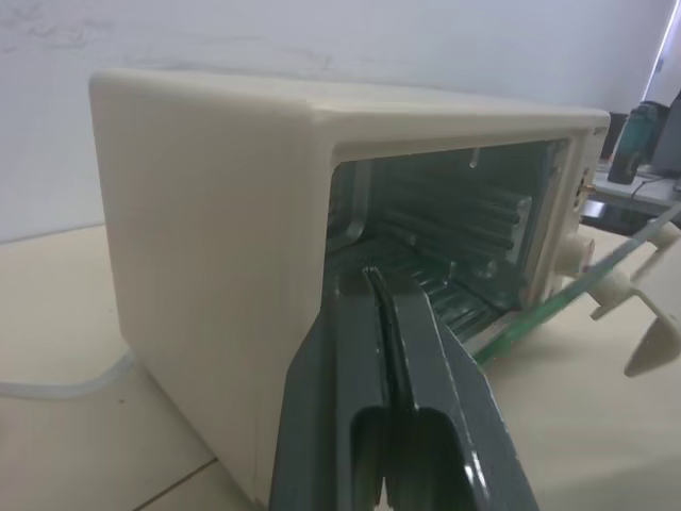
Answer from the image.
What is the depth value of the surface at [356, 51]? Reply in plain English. I'd estimate 621 millimetres.
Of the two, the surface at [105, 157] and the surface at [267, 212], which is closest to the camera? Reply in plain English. That would be the surface at [267, 212].
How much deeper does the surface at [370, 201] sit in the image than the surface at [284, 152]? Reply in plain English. Something like 295 millimetres.
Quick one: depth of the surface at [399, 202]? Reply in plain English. Somewhere near 382 millimetres.
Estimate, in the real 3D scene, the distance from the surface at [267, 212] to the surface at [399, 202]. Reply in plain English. 274 millimetres
